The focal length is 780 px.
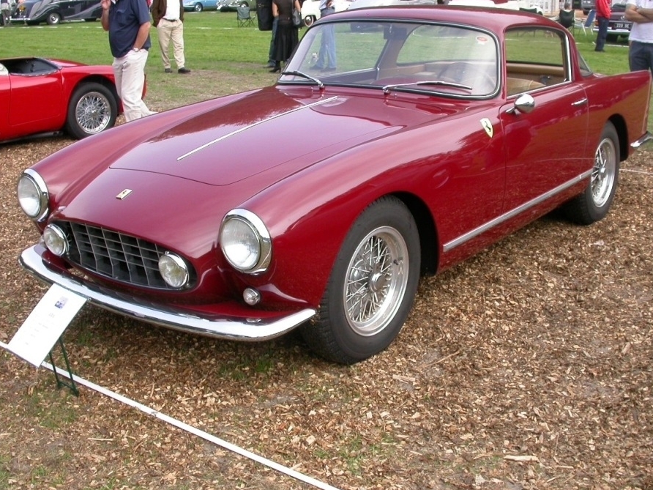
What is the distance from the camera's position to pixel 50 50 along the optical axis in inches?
721

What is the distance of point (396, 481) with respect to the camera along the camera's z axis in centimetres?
279

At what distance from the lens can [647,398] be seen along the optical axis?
3.28 metres

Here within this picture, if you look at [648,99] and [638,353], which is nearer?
[638,353]

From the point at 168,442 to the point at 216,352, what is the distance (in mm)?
721

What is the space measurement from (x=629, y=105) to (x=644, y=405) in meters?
3.02

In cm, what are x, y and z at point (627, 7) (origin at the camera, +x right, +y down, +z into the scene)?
(301, -238, 778)

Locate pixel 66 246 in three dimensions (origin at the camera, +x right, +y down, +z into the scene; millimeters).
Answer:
(-1177, 7, 3551)

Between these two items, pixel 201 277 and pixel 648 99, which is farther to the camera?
pixel 648 99

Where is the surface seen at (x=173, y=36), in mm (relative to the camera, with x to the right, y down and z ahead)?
(-2551, -3476, 13098)

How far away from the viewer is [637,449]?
294 cm

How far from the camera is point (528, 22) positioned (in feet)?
15.7

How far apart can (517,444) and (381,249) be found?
3.53 ft

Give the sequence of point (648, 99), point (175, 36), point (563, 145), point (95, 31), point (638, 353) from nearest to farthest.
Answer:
point (638, 353) < point (563, 145) < point (648, 99) < point (175, 36) < point (95, 31)

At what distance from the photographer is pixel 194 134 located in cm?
403

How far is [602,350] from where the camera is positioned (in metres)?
3.71

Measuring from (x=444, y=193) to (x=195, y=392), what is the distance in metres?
1.50

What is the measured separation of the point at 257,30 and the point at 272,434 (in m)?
23.1

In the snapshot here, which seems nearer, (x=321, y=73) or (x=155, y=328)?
(x=155, y=328)

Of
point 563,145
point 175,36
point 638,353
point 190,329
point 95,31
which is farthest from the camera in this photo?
point 95,31

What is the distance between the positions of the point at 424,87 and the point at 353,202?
1377mm

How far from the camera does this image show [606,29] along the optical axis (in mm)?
17437

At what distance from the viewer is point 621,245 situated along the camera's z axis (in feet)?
16.7
